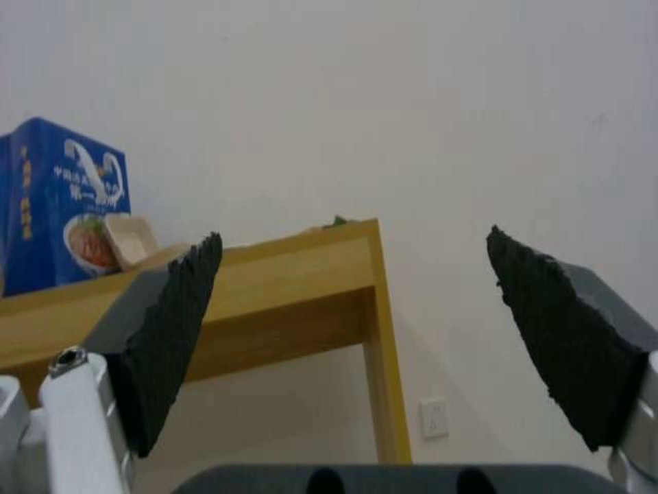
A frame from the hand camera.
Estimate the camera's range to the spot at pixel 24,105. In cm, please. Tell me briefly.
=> The camera is 117.6 cm from the spot at pixel 24,105.
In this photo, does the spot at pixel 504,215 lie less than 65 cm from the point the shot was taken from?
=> no
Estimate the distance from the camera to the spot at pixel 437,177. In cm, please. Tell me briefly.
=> 117.7 cm.
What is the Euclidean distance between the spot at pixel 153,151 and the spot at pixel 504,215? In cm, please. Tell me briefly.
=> approx 124.8 cm
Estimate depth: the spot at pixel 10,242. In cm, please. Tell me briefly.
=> It's roughly 71.4 cm from the lens.
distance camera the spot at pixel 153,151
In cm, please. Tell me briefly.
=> Depth: 117.1 cm.
